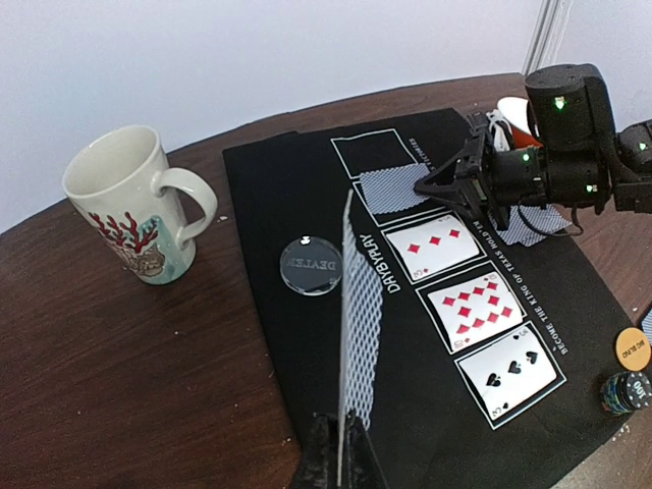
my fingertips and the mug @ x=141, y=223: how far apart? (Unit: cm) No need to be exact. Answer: Around 23 cm, I'd say.
